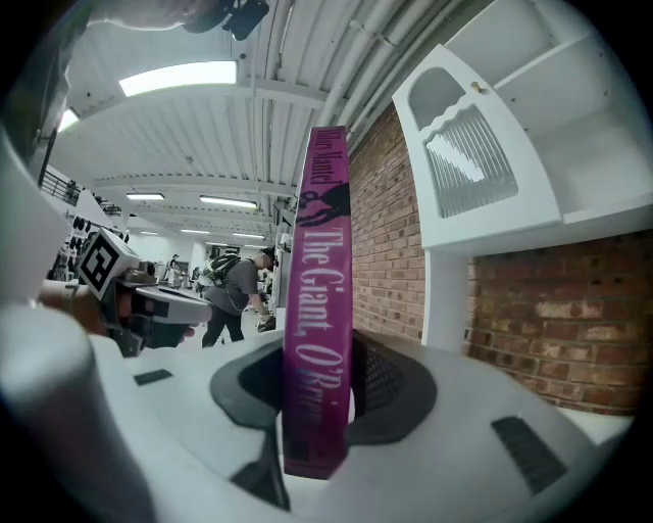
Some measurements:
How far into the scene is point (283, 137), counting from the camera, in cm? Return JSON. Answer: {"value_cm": 172}
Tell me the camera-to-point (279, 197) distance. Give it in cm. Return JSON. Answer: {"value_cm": 321}
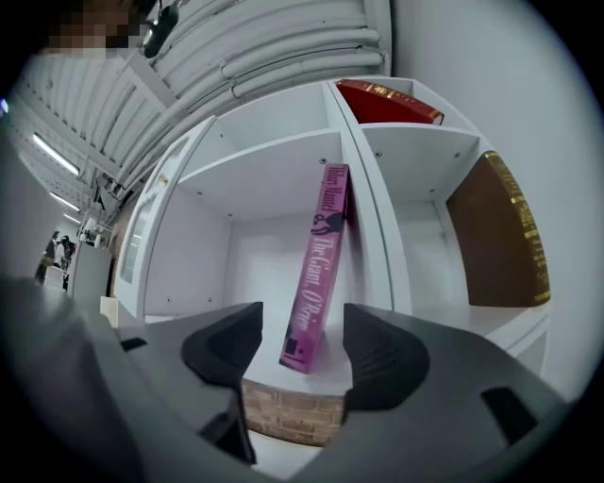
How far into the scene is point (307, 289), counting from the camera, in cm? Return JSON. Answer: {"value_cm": 13}
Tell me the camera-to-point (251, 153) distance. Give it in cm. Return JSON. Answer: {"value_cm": 23}
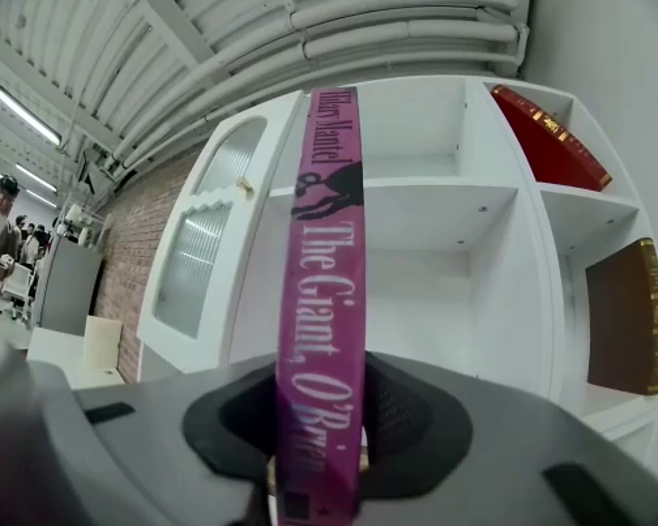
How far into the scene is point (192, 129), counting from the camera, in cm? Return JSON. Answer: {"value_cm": 115}
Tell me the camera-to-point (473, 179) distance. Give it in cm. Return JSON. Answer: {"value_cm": 22}
